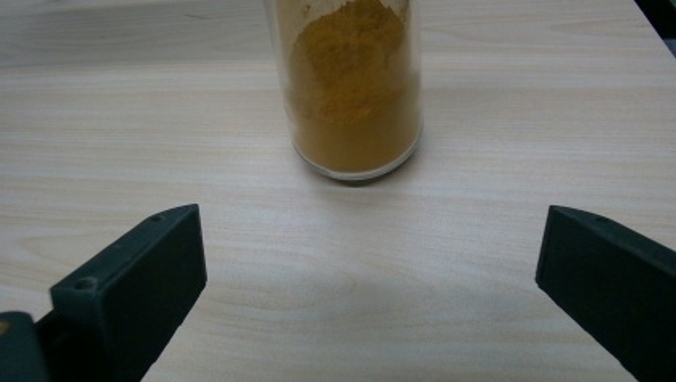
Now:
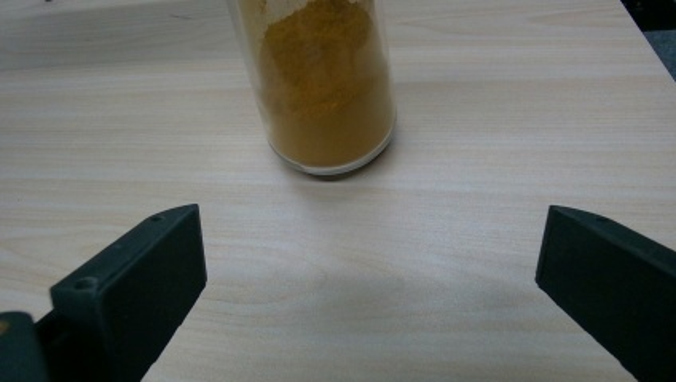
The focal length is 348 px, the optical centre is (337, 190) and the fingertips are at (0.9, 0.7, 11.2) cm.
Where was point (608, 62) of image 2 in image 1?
[631, 73]
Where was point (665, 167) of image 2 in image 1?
out of view
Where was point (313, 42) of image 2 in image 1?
[346, 47]
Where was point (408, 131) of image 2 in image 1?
[434, 137]
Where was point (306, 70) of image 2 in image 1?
[338, 75]
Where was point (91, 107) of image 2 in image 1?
[108, 106]
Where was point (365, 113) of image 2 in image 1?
[396, 120]
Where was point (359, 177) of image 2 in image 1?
[385, 183]
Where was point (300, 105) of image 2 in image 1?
[331, 110]
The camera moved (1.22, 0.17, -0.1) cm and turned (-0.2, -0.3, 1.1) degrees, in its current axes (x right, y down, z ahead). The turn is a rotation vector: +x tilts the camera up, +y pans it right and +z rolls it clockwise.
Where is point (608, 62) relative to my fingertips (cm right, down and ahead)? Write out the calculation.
In image 1: (631, 73)
Lens distortion: small
Corrected for the turn = (631, 73) rotated by (0.2, 0.3, -1.1) degrees = (632, 65)
Shift in x = 632 - 608 = 24 px
Pixels from centre = 632 - 337 = 295 px
Depth = (focal length * move right - pixels from centre * move ahead) / shift = (348 * 1.22 - 295 * (-0.1)) / 24 = (424.56 - (-29.5)) / 24 = 454.06 / 24 = 18.9 cm
Right of the camera ~ 14.9 cm
Down from the camera ~ -7.0 cm
Offset = (right, down, depth) - fingertips = (14.9, -7.0, 18.9) - (0.9, 0.7, 11.2) = (14.0, -7.7, 7.7) cm
Between the fingers? no
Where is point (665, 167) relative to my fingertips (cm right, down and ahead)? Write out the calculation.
In image 1: out of view, so can't triangulate
Depth by eye ~ 13.9 cm
Right of the camera = (x - centre x) * depth / focal length = (665 - 337) * 13.9 / 348 = 13.1 cm
Down from the camera = (y - centre y) * depth / focal length = (167 - 190) * 13.9 / 348 = -0.9 cm
Offset = (right, down, depth) - fingertips = (13.1, -0.9, 13.9) - (0.9, 0.7, 11.2) = (12.2, -1.6, 2.7) cm
Between the fingers? no
